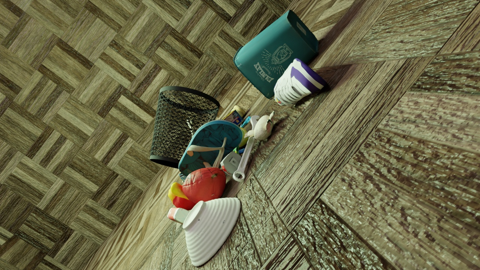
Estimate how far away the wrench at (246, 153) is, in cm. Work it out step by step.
Edge pixels: (257, 115), (237, 181)
Real size across the view ~ 19.2 cm
Apparent size = sqrt((257 - 237)**2 + (181 - 115)**2) = 69 px
Focal length ~ 340 px
Distance = focal length * real size / apparent size = 340 * 19.2 / 69 = 94.6 cm
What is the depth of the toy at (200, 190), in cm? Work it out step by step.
Edge pixels: (169, 197), (225, 174)
Real size across the view ~ 17.3 cm
Apparent size = sqrt((225 - 169)**2 + (197 - 174)**2) = 61 px
Distance = focal length * real size / apparent size = 340 * 17.3 / 61 = 96.4 cm
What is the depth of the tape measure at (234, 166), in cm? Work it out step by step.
Edge pixels: (234, 152), (227, 177)
Real size across the view ~ 7.0 cm
Apparent size = sqrt((234 - 227)**2 + (177 - 152)**2) = 26 px
Distance = focal length * real size / apparent size = 340 * 7.0 / 26 = 91.5 cm
